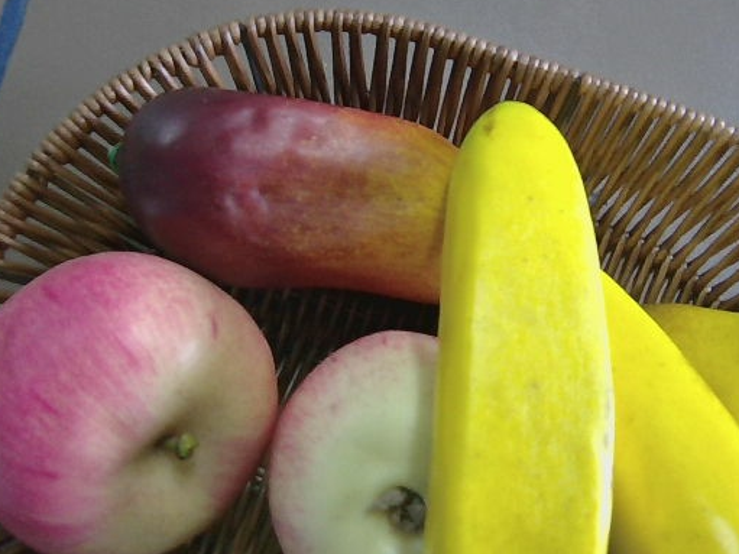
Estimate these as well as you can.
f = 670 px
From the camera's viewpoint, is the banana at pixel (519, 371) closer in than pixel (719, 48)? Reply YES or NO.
YES
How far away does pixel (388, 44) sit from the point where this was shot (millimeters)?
214mm
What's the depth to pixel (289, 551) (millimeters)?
174mm
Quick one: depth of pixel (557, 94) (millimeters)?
211mm
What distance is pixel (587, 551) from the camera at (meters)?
0.127m
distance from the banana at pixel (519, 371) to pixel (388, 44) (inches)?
4.9in
